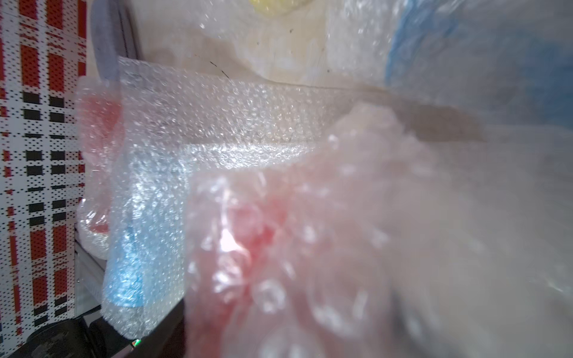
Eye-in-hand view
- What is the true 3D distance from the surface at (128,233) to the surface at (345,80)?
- Roughly 0.263 meters in a straight line.
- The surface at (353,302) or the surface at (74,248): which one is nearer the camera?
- It's the surface at (353,302).
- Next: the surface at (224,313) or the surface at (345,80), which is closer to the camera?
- the surface at (224,313)
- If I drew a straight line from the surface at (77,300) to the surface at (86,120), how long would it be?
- Best guess: 0.600 meters.
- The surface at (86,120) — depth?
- About 0.245 meters.
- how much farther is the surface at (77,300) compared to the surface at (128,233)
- 0.342 meters more distance.
